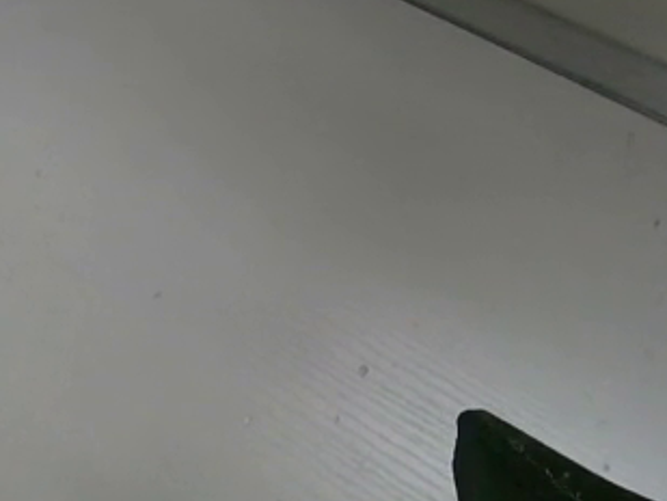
depth from camera for the spot at (x=361, y=63)
[cm] Return JSON.
=> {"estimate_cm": 36.9}
How far away does the spot at (x=566, y=417) sit from the point where this was shot (cm)? Return JSON.
=> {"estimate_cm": 32.1}
Depth to the spot at (x=318, y=458), please. [cm] Return JSON.
=> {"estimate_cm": 31.6}
What's the z-distance of the spot at (x=188, y=184) from the camera (cm)? Return JSON.
=> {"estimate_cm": 35.2}
The spot at (x=260, y=195) from the spot at (x=337, y=182), distance (cm)? Return JSON.
=> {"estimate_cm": 3.2}
What distance is the spot at (x=260, y=195) from the camera at (cm)? Return JSON.
=> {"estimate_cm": 35.0}
